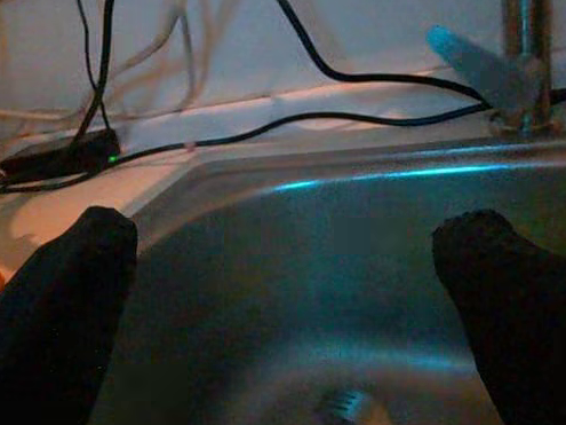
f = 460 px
[request] What's the depth of the spot at pixel column 375, row 231 in this frame?
[reply] Somewhere near 33.2 cm.
[request] The spot at pixel column 118, row 136 and the spot at pixel column 361, row 198: which one is nearer to the camera?
[reply] The spot at pixel column 361, row 198 sits closer.
[request] What distance is the fork near column 358, row 411 from the camera at?
[reply] Estimated at 35.1 cm.
[request] Estimate depth: the spot at pixel column 225, row 12.
[reply] I'd estimate 39.3 cm.
[request] Is the spot at pixel column 542, row 101 or is the spot at pixel column 81, row 401 the farther one from the camera?
[reply] The spot at pixel column 542, row 101 is deeper.
[request] What's the straight distance from the fork near column 358, row 411 over to the spot at pixel column 142, row 81?
[reply] Estimated: 37.2 cm.
[request] what is distance of the spot at pixel column 142, row 81 to the camera
[reply] Estimated at 47.1 cm.
[request] How far are the spot at pixel column 375, row 231 and the spot at pixel column 81, row 401 from each other?
[reply] Somewhere around 27.8 cm.
